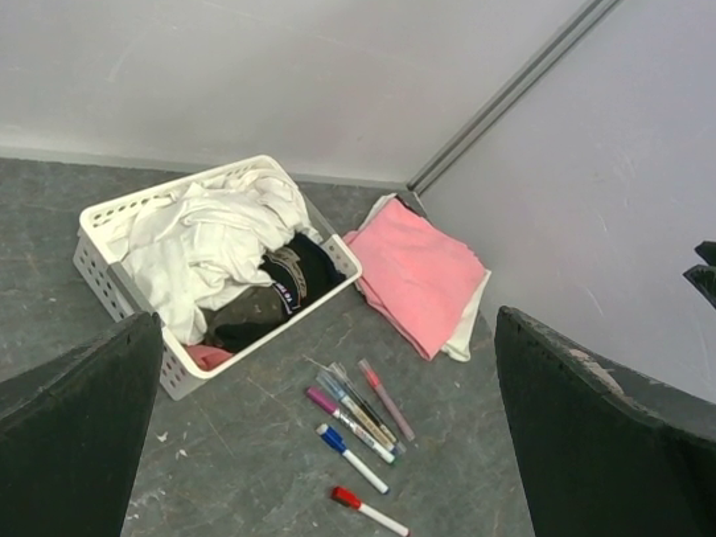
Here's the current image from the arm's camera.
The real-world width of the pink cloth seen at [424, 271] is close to 20.6 cm.
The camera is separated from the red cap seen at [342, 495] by 62.2 cm.
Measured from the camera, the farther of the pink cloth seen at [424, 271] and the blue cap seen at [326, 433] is the pink cloth.
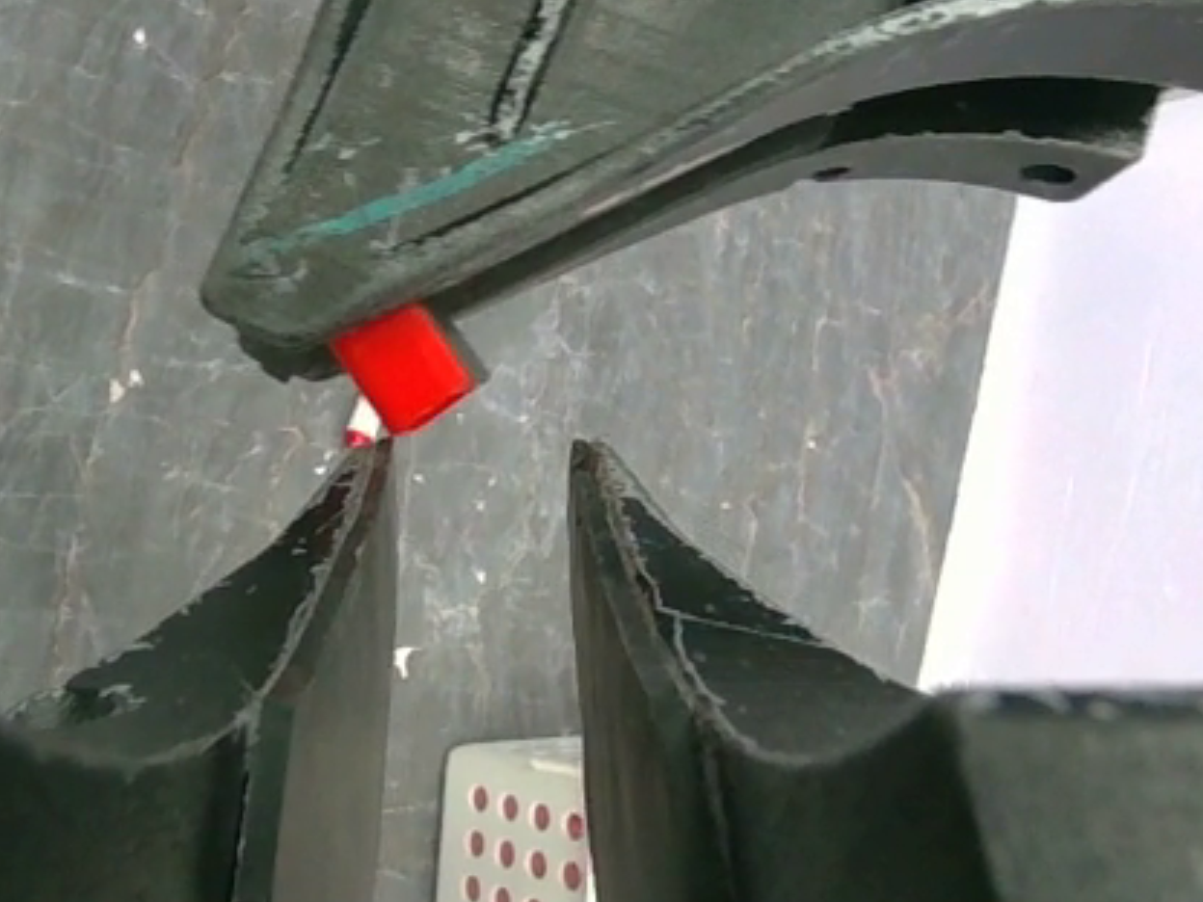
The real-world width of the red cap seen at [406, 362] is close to 1.2 cm.
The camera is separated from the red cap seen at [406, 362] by 14.3 cm.
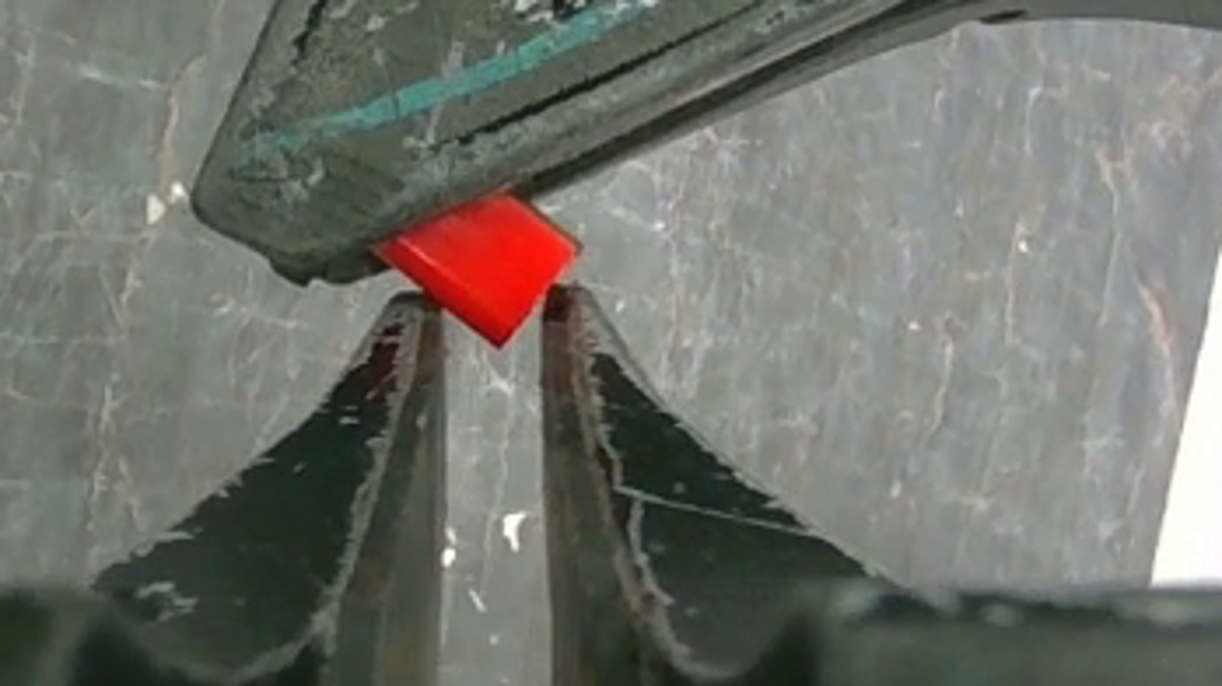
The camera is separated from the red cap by 13.7 cm.
